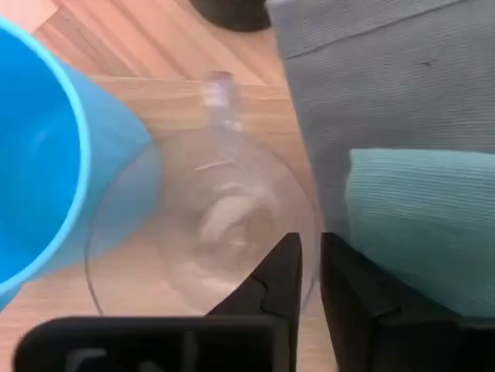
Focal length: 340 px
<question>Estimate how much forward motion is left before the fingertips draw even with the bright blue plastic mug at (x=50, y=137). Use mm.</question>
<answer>80 millimetres.</answer>
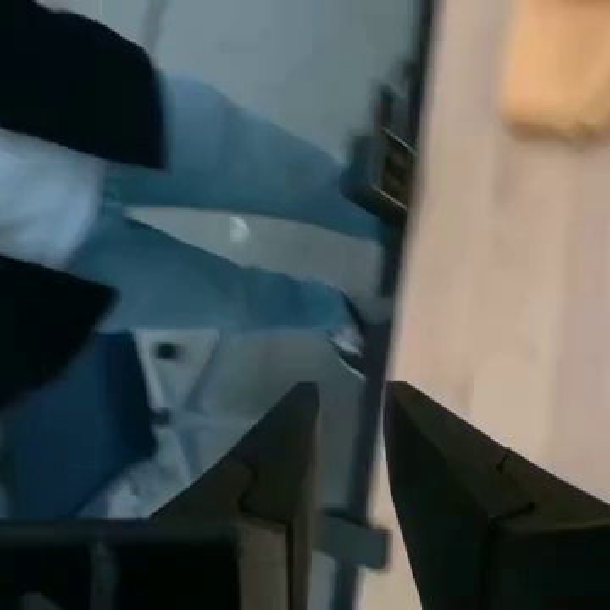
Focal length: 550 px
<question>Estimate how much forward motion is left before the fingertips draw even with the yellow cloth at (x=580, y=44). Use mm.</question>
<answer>242 millimetres.</answer>
